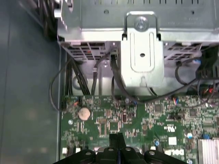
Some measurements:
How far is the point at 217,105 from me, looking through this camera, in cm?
22.6 cm

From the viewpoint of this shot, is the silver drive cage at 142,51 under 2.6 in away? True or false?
False

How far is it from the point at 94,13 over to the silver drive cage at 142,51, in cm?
7.0 cm

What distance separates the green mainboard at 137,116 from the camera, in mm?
226 mm

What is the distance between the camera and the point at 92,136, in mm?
224 mm

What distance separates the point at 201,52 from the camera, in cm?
19.2 cm

